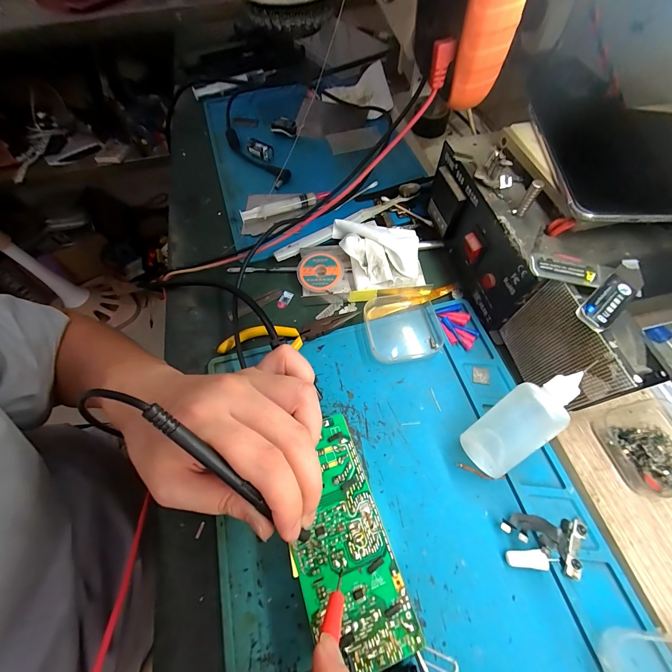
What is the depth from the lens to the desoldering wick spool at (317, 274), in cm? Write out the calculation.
Opposite edges: (296, 271), (343, 271)
Real size parallel to the image plane ≈ 4.7 cm
Size in pixels = 343 - 296 = 47 px
Focal length ≈ 300 px
Distance = focal length * real size / size in pixels = 300 * 4.7 / 47 = 30.0 cm
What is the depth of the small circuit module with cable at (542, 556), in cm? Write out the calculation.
Opposite edges: (500, 527), (587, 528)
Real size parallel to the image plane ≈ 5.7 cm
Size in pixels = sqrt((587 - 500)^2 + (528 - 527)^2) = 87 px
Distance = focal length * real size / size in pixels = 300 * 5.7 / 87 = 19.7 cm
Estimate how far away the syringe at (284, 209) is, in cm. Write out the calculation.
Opposite edges: (240, 217), (329, 193)
Real size parallel to the image plane ≈ 10.6 cm
Size in pixels = sqrt((329 - 240)^2 + (217 - 193)^2) = 92 px
Distance = focal length * real size / size in pixels = 300 * 10.6 / 92 = 34.6 cm
